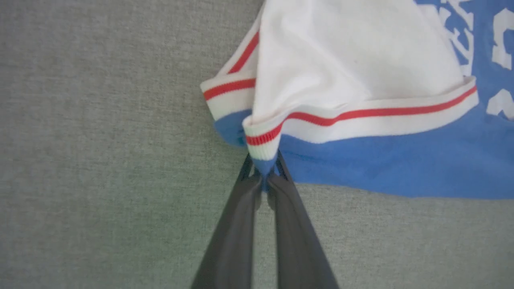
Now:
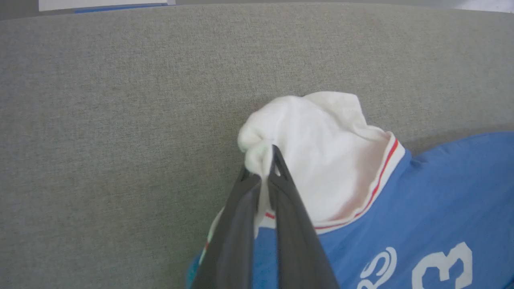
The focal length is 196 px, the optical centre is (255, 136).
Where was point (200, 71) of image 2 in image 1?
out of view
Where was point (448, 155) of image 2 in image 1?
out of view
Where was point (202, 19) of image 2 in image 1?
out of view
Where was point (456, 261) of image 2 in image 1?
out of view
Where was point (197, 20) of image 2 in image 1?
out of view
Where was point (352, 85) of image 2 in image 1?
out of view
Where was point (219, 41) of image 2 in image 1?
out of view
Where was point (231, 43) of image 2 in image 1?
out of view
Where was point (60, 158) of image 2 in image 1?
out of view
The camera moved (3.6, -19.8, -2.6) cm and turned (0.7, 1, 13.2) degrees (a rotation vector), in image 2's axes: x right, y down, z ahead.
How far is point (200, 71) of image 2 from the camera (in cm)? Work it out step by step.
Match in image 1: out of view, so can't triangulate
Estimated depth ≈ 15.6 cm
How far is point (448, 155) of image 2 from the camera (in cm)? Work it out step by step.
Match in image 1: out of view, so can't triangulate
Estimated depth ≈ 18.5 cm
